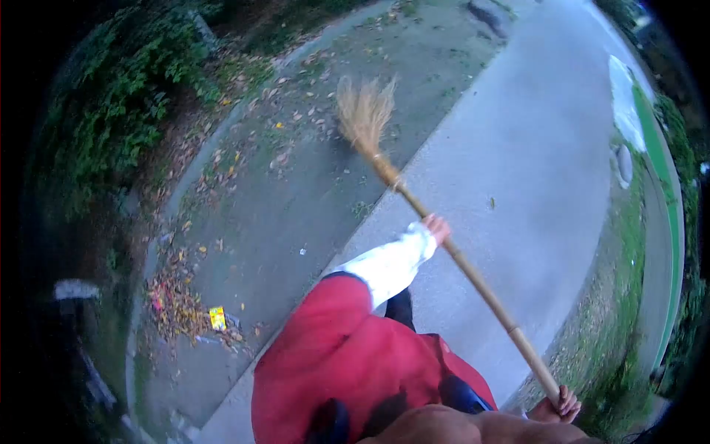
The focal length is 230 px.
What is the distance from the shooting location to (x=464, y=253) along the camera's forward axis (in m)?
1.284

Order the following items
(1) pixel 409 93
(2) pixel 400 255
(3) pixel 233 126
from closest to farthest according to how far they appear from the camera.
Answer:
(2) pixel 400 255 < (3) pixel 233 126 < (1) pixel 409 93

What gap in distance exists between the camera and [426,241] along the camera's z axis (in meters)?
0.499

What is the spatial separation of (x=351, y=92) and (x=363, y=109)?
0.209 meters

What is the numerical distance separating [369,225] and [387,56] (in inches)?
51.67

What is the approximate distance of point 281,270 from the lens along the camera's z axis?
52.30 inches

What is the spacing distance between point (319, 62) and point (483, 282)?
6.426 feet

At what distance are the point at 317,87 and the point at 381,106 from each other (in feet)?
1.606

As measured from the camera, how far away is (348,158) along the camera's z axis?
1330 mm

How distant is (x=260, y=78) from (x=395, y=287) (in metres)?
1.643

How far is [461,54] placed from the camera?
1519mm

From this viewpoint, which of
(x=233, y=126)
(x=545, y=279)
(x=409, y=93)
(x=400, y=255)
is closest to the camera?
(x=400, y=255)

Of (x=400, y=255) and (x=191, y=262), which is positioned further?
(x=191, y=262)

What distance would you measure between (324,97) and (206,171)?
0.941 m

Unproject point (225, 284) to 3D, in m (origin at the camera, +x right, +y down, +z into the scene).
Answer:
(-0.960, 0.392, 1.292)

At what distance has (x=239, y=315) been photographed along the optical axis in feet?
4.294

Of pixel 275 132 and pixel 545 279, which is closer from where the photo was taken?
pixel 275 132

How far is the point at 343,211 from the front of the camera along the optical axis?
1.330 meters

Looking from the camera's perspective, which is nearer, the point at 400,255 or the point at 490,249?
the point at 400,255

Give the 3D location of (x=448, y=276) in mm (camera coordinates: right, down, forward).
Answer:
(531, 326, 1399)

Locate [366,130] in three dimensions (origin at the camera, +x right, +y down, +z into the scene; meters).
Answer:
(-0.007, -0.477, 1.067)

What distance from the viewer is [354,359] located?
20.6 centimetres

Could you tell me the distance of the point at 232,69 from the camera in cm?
117.4
